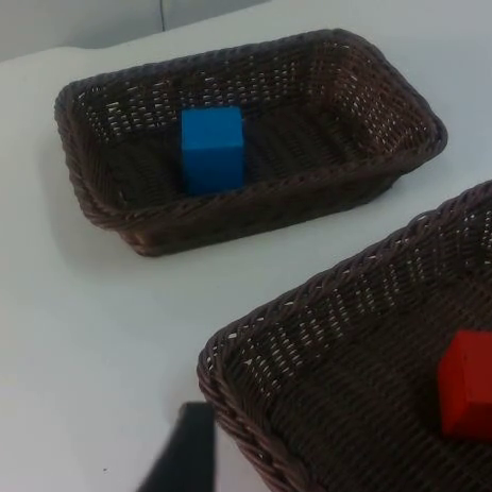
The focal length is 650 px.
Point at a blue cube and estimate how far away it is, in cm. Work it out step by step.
Position in the image: (214, 149)
Edges: (182, 152), (245, 149)
Size in pixels = sqrt((245 - 182)**2 + (152 - 149)**2) = 63 px
Physical size ~ 5.0 cm
Distance = focal length * physical size / size in pixels = 650 * 5.0 / 63 = 51.6 cm
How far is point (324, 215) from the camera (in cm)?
55.1
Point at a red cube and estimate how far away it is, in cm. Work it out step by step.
Position in the image: (485, 386)
Edges: (481, 332), (481, 440)
Size in pixels = 440 - 332 = 108 px
Physical size ~ 6.6 cm
Distance = focal length * physical size / size in pixels = 650 * 6.6 / 108 = 39.7 cm
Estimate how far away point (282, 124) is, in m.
0.61
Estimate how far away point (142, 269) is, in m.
0.53
